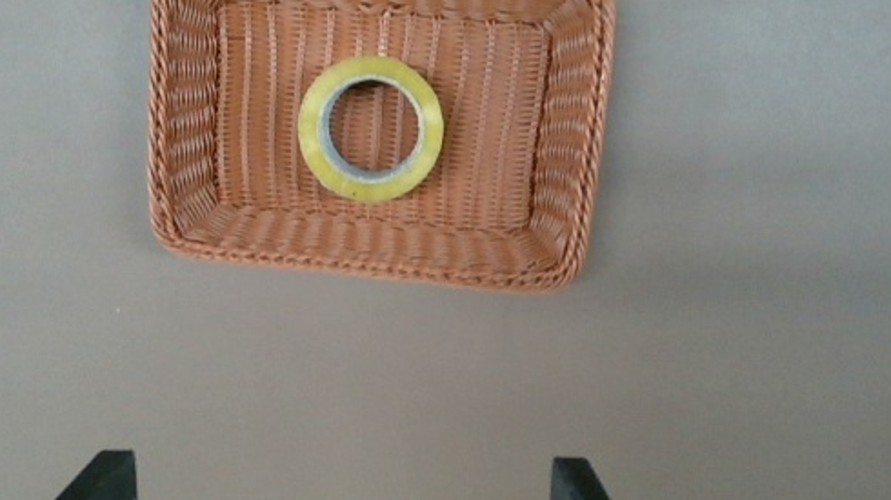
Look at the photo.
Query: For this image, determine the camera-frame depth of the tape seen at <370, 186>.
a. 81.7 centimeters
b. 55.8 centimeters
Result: b
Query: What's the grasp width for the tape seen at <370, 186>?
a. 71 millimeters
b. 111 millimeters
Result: b
